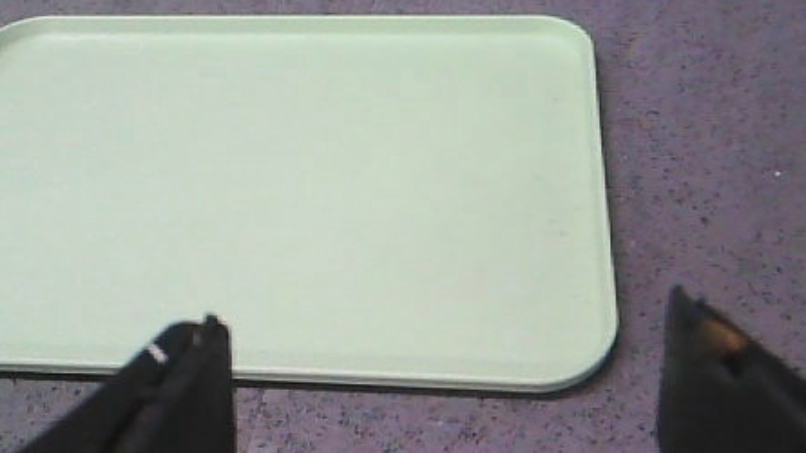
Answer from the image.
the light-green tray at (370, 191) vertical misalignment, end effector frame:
Down by 110 millimeters.
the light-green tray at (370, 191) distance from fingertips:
326 millimeters.
